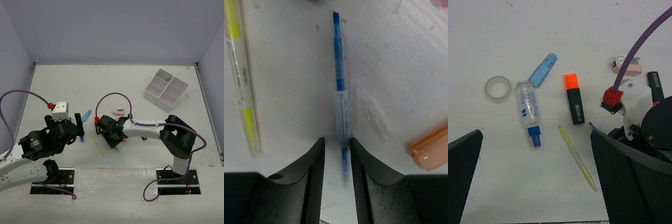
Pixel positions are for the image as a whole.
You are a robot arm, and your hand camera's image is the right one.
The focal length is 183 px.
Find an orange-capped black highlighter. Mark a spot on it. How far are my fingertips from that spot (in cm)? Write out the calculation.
Where the fingertips would meet: at (534, 143), depth ≈ 14.8 cm
Orange-capped black highlighter: at (574, 99), depth ≈ 37.0 cm
Ahead = object depth - fingertip depth = 37.0 - 14.8 = 22.2 cm
Right of the fingertips ≈ 6.9 cm
Down from the fingertips ≈ -5.3 cm
Total distance = √(ahead² + right² + down²) = √(22.2² + 6.9² + (-5.3)²) = 23.8 cm
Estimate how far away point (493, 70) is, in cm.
37.8
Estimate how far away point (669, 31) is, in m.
0.449
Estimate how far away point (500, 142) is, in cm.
35.1
